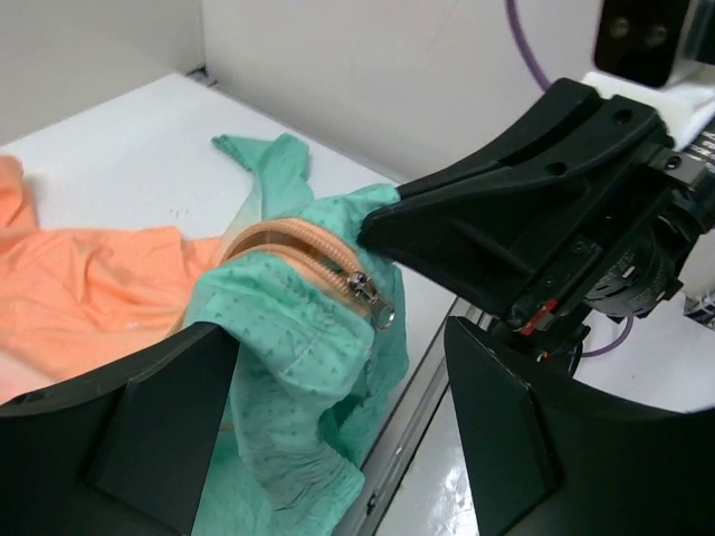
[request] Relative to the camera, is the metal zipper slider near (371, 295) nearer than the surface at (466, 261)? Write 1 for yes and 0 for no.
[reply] 1
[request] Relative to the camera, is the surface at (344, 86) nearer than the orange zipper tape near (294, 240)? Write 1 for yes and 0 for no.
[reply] 0
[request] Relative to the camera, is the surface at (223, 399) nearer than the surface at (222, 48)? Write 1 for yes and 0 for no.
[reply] 1
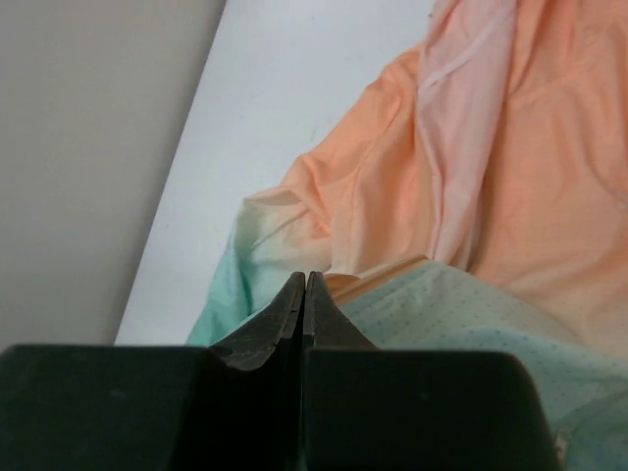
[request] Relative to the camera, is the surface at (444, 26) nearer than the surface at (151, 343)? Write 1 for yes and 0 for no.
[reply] 1
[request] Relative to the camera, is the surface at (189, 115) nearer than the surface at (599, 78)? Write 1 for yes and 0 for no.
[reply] 0
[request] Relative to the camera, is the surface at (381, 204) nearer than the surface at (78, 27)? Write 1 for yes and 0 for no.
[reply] 1
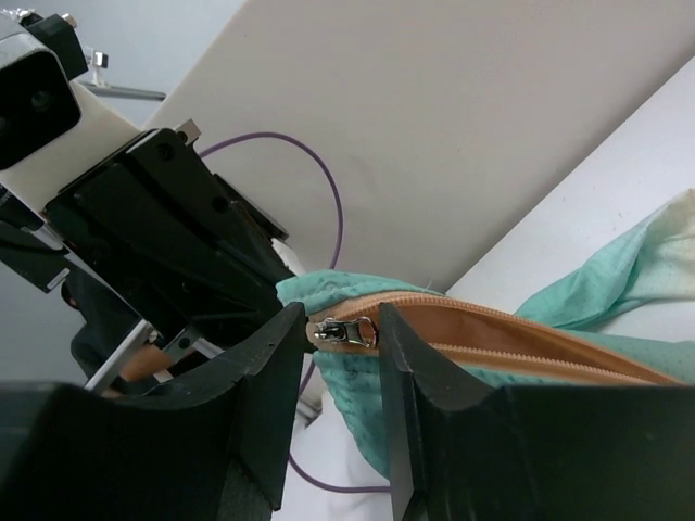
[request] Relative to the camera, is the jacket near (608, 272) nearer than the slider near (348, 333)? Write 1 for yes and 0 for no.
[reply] 0
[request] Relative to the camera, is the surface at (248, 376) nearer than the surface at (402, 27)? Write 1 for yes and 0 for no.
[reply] 1
